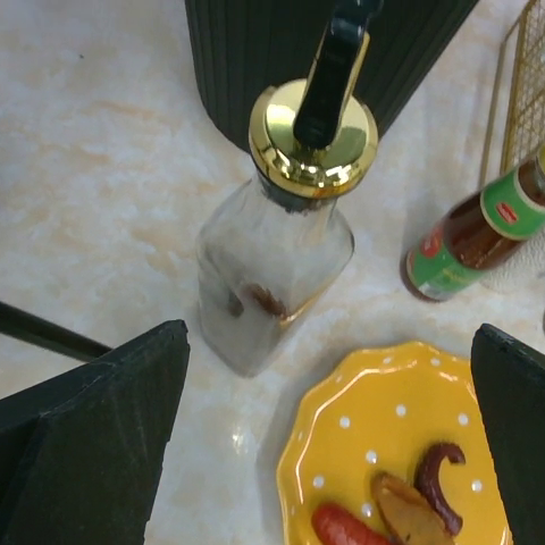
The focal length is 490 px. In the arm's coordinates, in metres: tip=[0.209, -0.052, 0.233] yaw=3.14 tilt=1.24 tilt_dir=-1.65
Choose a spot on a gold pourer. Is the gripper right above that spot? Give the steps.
Gold pourer: pixel (311, 124)
Where the gripper would land: (258, 406)
Offset right in the image ≈ -0.014 m, after correcting for the viewing angle (in raw pixels, the point is right of the landing spot)
Offset up in the image ≈ 0.038 m
Image right, in the arm's axes = (cos(yaw), sin(yaw)) = (cos(3.14), sin(3.14)) = (-1.000, 0.002)
Image up, in the arm's axes = (-sin(yaw), cos(yaw)) = (-0.002, -1.000)
Move = offset right · image right + offset up · image up = -0.014 · (-1.000, 0.002) + 0.038 · (-0.002, -1.000) = (0.014, -0.038) m
Goal = tip + move = (0.209, -0.052) + (0.014, -0.038) = (0.223, -0.090) m
Distance to move = √(0.014² + (-0.038)²) = 0.040 m
Lined up (within 0.02 m)? 0.040 ≥ 0.02, so no
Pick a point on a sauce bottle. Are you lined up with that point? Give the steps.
Sauce bottle: pixel (485, 227)
Where the gripper would land: (258, 406)
Offset right in the image ≈ 0.122 m
Offset up in the image ≈ 0.098 m
Image right, in the arm's axes = (cos(yaw), sin(yaw)) = (cos(3.14), sin(3.14)) = (-1.000, 0.002)
Image up, in the arm's axes = (-sin(yaw), cos(yaw)) = (-0.002, -1.000)
Move = offset right · image right + offset up · image up = 0.122 · (-1.000, 0.002) + 0.098 · (-0.002, -1.000) = (-0.122, -0.098) m
Goal = tip + move = (0.209, -0.052) + (-0.122, -0.098) = (0.087, -0.150) m
Distance to move = √((-0.122)² + (-0.098)²) = 0.156 m
Lined up (within 0.02 m)? 0.156 ≥ 0.02, so no
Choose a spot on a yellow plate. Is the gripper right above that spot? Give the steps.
Yellow plate: pixel (392, 403)
Where the gripper would land: (258, 406)
Offset right in the image ≈ 0.098 m
Offset up in the image ≈ 0.004 m
Image right, in the arm's axes = (cos(yaw), sin(yaw)) = (cos(3.14), sin(3.14)) = (-1.000, 0.002)
Image up, in the arm's axes = (-sin(yaw), cos(yaw)) = (-0.002, -1.000)
Move = offset right · image right + offset up · image up = 0.098 · (-1.000, 0.002) + 0.004 · (-0.002, -1.000) = (-0.098, -0.004) m
Goal = tip + move = (0.209, -0.052) + (-0.098, -0.004) = (0.111, -0.056) m
Distance to move = √((-0.098)² + (-0.004)²) = 0.098 m
Lined up (within 0.02 m)? 0.098 ≥ 0.02, so no
